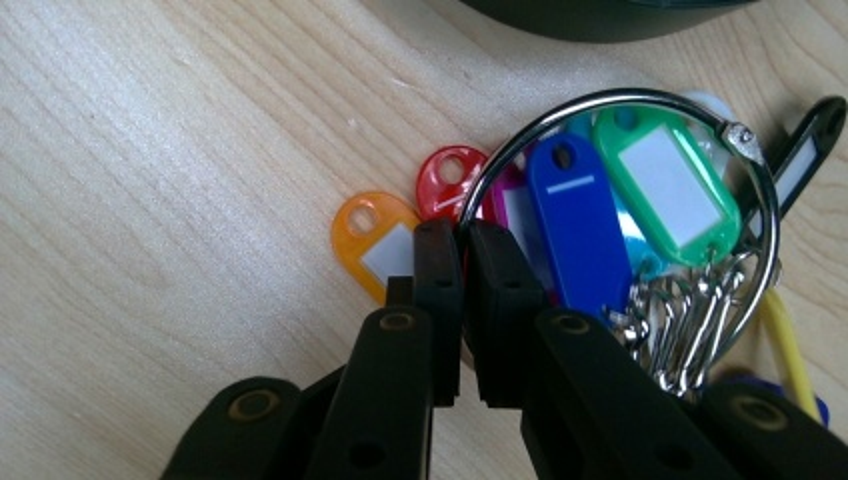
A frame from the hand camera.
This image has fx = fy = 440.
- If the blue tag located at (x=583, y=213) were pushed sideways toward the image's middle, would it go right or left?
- left
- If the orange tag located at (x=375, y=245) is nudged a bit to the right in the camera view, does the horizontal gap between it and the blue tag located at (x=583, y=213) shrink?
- yes
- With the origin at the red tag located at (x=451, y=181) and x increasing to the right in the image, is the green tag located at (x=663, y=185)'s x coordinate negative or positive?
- positive
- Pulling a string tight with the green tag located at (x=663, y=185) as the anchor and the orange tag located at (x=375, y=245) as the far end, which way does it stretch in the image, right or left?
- left
